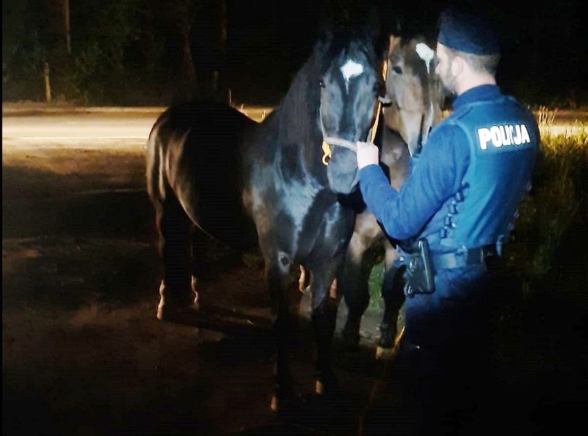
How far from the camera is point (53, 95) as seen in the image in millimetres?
15406

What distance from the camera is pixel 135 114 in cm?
1551

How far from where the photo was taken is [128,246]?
6.43 metres

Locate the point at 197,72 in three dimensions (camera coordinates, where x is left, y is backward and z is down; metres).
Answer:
(1.66, -10.32, -2.50)

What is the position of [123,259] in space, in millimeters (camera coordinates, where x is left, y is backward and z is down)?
(1709, -6043, 419)

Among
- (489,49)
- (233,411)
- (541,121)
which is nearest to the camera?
(489,49)

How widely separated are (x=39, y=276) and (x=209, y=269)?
5.12 ft

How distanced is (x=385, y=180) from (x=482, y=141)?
0.41 meters

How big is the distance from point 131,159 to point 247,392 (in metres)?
7.25

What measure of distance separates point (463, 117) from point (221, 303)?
11.4 ft

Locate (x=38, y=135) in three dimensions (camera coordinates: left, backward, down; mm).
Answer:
(4575, -10766, -1476)

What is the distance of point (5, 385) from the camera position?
3.48 m

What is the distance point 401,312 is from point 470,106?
9.17 feet

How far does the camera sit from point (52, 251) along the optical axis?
6.05 meters

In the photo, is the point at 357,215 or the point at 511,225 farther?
the point at 357,215

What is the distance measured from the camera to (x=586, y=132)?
8.50m

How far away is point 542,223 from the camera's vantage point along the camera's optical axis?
19.3ft

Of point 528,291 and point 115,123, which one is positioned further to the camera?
point 115,123

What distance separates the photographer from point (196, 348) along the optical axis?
172 inches

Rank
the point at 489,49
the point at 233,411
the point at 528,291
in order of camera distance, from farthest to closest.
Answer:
the point at 528,291, the point at 233,411, the point at 489,49

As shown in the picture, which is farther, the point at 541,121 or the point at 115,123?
the point at 115,123

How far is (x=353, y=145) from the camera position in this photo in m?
2.78

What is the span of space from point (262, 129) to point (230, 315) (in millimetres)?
1910
